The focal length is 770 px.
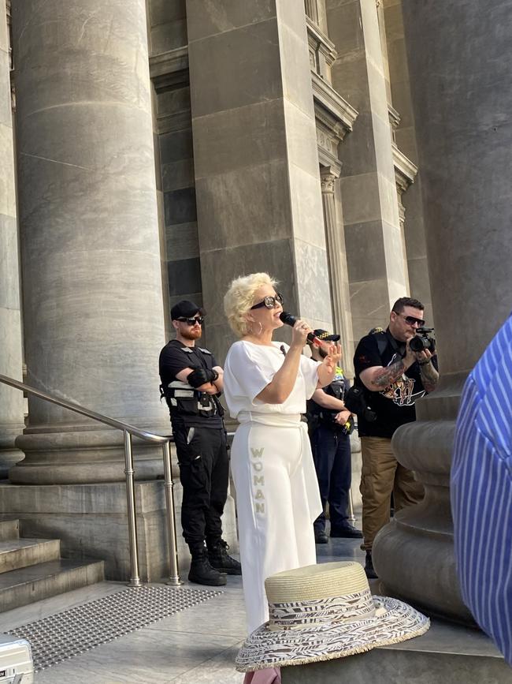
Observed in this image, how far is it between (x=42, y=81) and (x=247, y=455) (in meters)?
5.09

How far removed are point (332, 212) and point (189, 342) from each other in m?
9.42

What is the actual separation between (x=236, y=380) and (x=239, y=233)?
7073 mm

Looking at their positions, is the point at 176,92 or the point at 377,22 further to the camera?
the point at 377,22

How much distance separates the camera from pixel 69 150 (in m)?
7.18

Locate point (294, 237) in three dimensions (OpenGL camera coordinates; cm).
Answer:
(53, 142, -1044)

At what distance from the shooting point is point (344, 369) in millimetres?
13867

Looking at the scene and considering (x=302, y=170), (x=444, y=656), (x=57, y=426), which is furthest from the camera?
(x=302, y=170)

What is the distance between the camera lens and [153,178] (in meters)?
7.61

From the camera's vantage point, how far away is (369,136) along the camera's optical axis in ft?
51.0

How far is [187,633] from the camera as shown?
4730mm

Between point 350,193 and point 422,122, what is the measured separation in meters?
12.5

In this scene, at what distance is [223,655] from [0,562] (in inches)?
95.3

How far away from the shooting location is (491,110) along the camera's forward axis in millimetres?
3043

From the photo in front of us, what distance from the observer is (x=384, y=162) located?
15.9m

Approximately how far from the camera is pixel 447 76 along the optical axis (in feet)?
10.4

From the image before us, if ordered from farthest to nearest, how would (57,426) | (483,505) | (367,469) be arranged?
(57,426)
(367,469)
(483,505)

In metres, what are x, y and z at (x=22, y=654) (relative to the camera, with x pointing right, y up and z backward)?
(-0.82, -1.09, -2.70)

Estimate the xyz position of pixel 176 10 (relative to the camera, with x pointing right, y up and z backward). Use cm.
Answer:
(-127, 525, -1220)

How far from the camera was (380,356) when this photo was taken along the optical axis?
5.76 m

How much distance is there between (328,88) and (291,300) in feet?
18.5

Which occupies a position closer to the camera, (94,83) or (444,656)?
(444,656)

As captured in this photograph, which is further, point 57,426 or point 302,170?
point 302,170
